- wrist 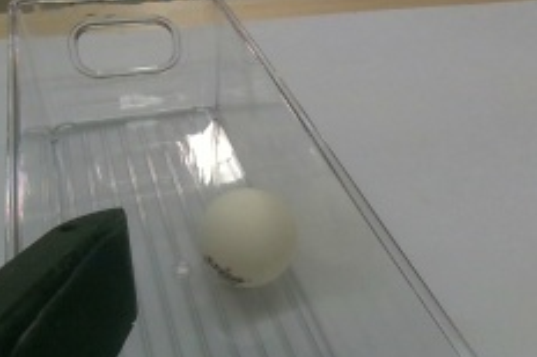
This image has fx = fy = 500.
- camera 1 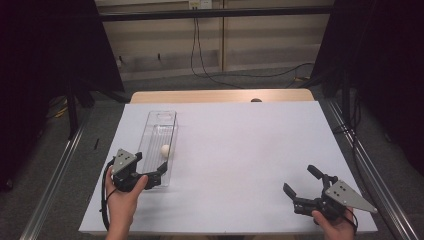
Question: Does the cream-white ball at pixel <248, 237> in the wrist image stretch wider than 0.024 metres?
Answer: yes

